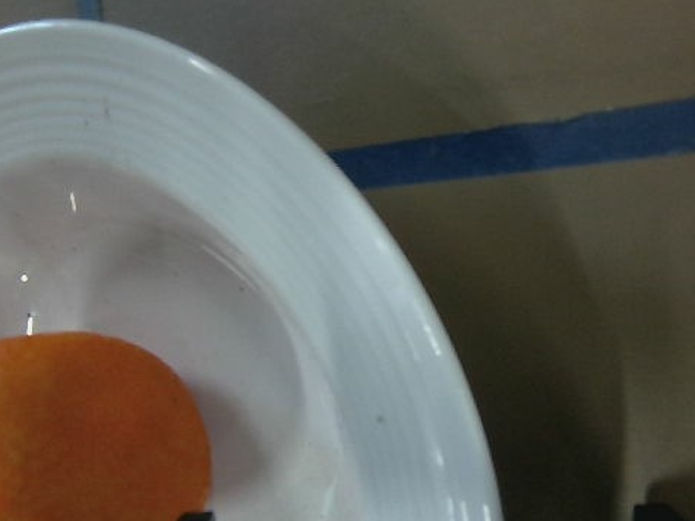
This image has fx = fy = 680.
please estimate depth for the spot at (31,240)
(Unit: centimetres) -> ~19.0 cm.
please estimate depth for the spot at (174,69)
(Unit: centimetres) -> ~13.8 cm.
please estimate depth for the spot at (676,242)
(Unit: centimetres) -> ~12.6 cm.
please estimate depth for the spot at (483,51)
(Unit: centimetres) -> ~13.8 cm.
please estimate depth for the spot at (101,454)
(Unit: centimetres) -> ~15.1 cm.
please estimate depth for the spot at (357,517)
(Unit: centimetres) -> ~14.6 cm.
